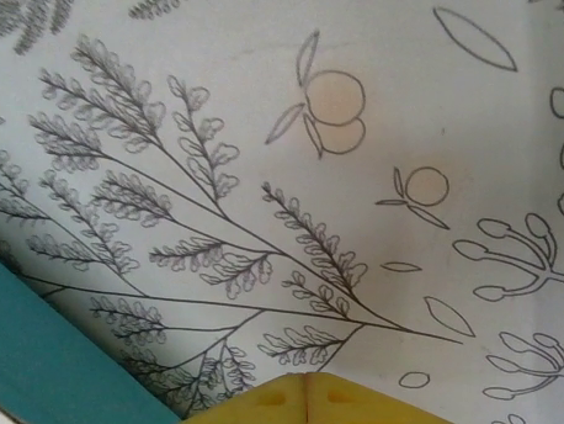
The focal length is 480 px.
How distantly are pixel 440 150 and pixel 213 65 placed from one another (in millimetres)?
39

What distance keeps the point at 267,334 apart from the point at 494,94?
63 millimetres

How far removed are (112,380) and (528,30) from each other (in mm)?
109

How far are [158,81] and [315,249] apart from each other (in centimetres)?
4.0

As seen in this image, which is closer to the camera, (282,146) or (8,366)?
(282,146)

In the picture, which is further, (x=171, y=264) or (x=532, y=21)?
(x=171, y=264)

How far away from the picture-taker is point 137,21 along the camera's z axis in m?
0.079

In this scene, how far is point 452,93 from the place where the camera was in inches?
2.73

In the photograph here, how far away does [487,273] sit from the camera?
3.15 inches

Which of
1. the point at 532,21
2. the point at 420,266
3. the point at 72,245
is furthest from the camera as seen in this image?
the point at 72,245

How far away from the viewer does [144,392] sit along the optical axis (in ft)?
0.384

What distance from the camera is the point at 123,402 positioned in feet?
0.368

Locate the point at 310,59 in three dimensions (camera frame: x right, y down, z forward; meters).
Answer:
(0.004, -0.023, 0.073)

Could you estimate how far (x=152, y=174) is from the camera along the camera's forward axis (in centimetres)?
9.2

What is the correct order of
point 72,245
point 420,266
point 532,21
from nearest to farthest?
point 532,21, point 420,266, point 72,245

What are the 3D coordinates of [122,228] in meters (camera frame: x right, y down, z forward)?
(-0.033, 0.003, 0.100)

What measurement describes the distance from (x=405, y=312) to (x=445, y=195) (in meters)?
0.025

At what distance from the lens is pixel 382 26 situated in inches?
2.69

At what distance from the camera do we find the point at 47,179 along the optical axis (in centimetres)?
10.0

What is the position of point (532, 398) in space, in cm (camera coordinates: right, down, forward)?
(4.7, 3.5, 8.8)

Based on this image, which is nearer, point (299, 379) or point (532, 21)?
point (532, 21)

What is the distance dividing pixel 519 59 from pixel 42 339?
10.9cm

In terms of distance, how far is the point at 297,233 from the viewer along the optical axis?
88 mm
